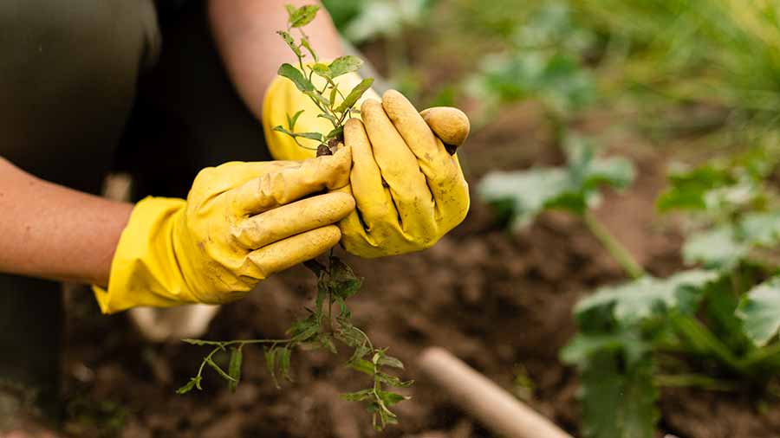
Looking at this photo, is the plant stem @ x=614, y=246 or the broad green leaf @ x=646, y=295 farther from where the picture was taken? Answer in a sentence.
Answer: Measured from the camera, the farther of the plant stem @ x=614, y=246 and the broad green leaf @ x=646, y=295 is the plant stem.
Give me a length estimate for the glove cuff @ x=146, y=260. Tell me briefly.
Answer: The estimated length of the glove cuff @ x=146, y=260 is 93 mm.
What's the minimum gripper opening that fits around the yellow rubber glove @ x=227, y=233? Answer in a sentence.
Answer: A grasp on the yellow rubber glove @ x=227, y=233 requires a jaw opening of about 98 mm.
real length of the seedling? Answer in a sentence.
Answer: In the real world, the longest dimension of the seedling is about 332 mm.
